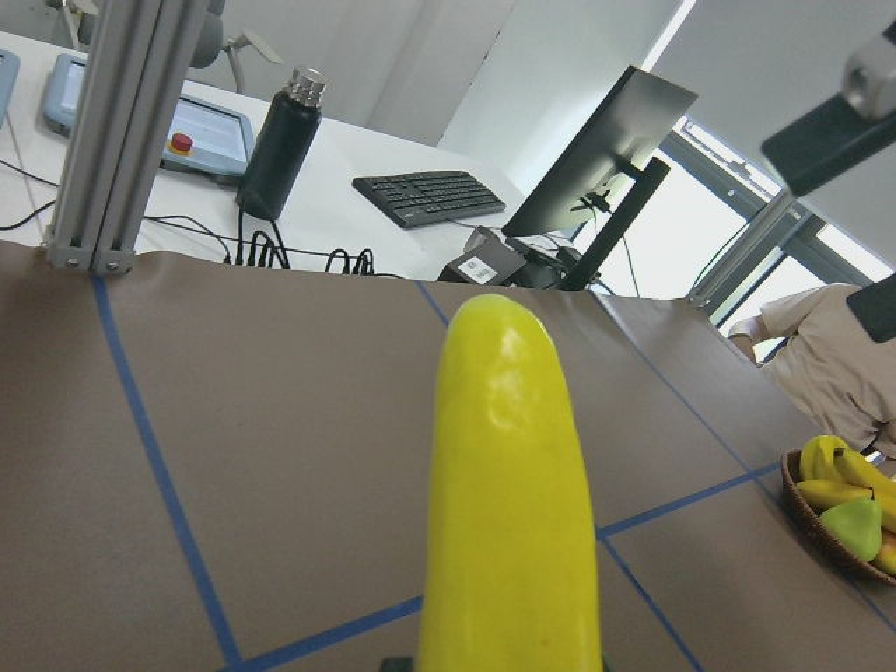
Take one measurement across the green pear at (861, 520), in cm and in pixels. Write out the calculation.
True span ≈ 5.8 cm
Edge pixels: (841, 541), (878, 504)
Span in pixels = √((878 - 841)² + (541 - 504)²) = 52 px
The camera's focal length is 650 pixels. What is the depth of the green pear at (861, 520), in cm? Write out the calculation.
Distance = focal length × true span / span in pixels = 650 × 5.8 / 52 = 72.5 cm
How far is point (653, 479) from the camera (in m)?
0.63
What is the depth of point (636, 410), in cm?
70.4
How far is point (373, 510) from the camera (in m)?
0.46
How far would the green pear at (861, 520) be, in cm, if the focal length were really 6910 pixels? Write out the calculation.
Distance = focal length × true span / span in pixels = 6910 × 5.8 / 52 = 770.7 cm
